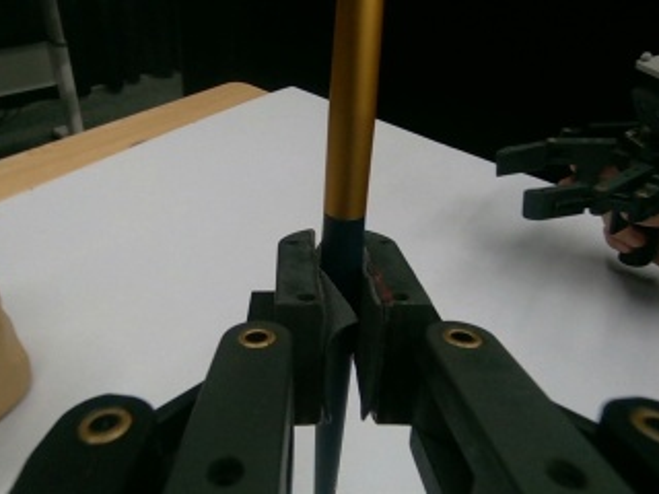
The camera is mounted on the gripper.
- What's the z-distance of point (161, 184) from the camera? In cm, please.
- 41.2 cm.
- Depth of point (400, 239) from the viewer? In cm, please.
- 40.7 cm.
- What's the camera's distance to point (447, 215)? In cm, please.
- 45.3 cm.
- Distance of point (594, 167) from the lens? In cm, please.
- 37.9 cm.
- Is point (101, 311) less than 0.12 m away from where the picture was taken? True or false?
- False.
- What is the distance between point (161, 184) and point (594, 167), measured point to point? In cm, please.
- 37.3 cm.
